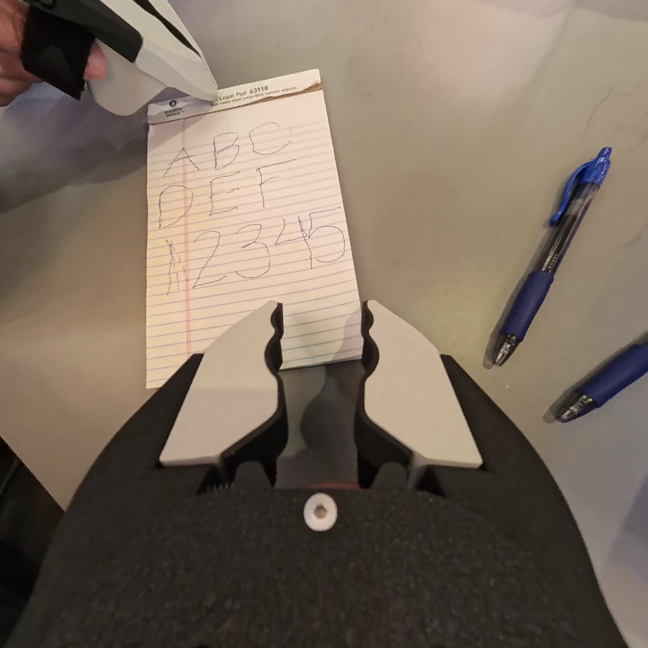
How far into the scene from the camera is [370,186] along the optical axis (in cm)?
17.2

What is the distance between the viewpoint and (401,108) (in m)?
0.182

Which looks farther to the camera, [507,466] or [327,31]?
[327,31]

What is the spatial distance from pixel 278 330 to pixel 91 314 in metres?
0.135

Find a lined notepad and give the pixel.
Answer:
(245,315)

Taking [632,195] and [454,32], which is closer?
[632,195]

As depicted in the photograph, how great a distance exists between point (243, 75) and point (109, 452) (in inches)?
10.04

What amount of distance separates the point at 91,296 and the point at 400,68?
0.847 feet

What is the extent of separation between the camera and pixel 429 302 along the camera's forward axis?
6.02 inches

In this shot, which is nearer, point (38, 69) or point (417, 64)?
point (38, 69)

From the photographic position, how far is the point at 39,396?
163 mm

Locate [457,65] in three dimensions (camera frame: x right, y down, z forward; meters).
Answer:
(0.090, -0.176, 0.185)

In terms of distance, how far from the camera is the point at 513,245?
155mm

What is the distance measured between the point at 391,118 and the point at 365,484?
223 millimetres

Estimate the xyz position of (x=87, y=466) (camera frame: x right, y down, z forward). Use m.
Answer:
(-0.132, 0.079, 0.152)

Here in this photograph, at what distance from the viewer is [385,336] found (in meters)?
0.100

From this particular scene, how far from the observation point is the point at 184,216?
0.180 meters

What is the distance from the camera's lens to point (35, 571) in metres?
0.204

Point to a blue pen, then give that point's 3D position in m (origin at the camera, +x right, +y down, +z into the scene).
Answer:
(547, 259), at (0.118, -0.034, 0.143)
